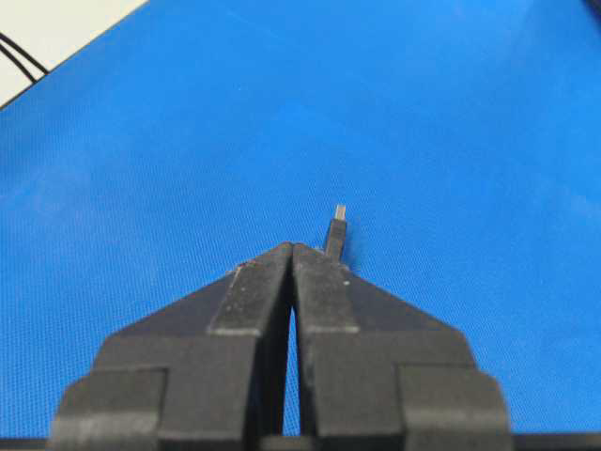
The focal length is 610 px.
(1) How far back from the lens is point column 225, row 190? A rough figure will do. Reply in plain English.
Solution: 293 mm.
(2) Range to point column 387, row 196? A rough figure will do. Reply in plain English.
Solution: Roughly 314 mm from the viewpoint.
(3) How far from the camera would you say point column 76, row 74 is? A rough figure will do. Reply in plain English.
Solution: Point column 76, row 74 sits about 320 mm away.
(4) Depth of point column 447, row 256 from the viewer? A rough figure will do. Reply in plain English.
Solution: About 297 mm from the camera.
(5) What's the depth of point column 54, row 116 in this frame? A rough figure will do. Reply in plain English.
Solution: Depth: 298 mm.
